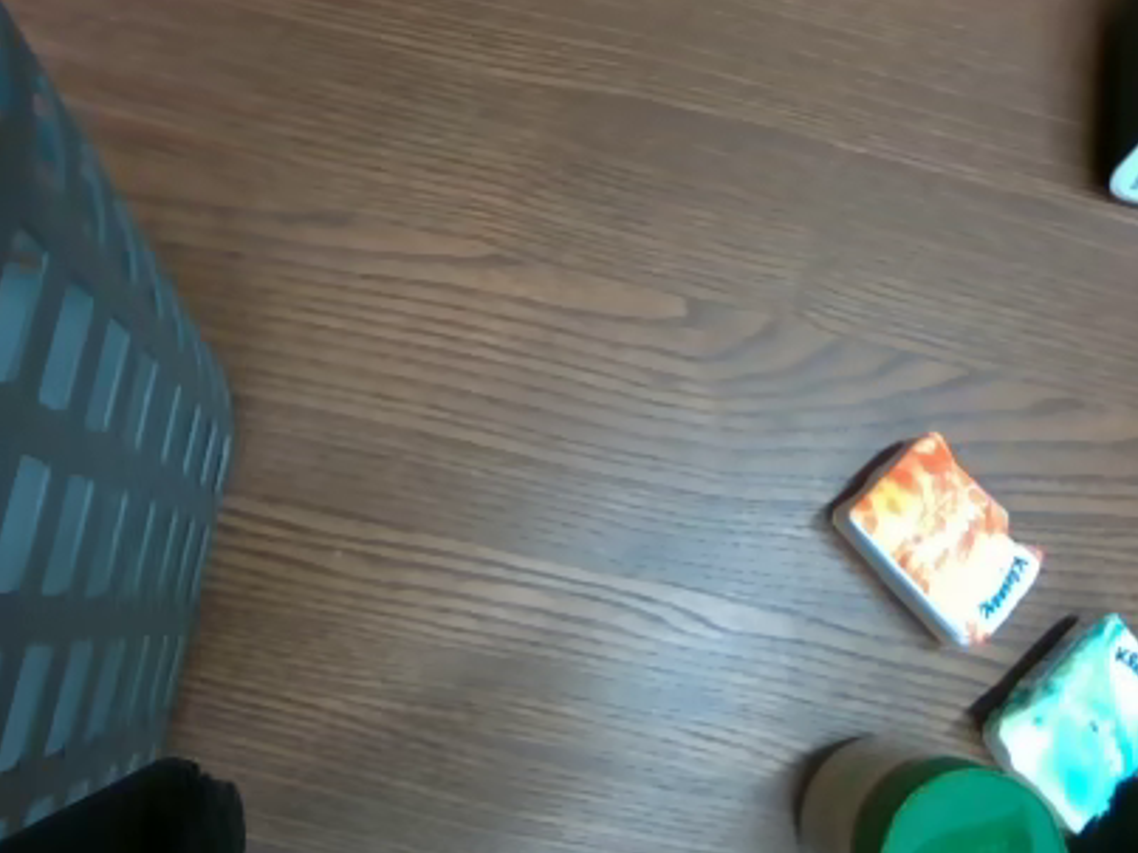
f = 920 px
real length of the packet at column 924, row 526 (mm)	77
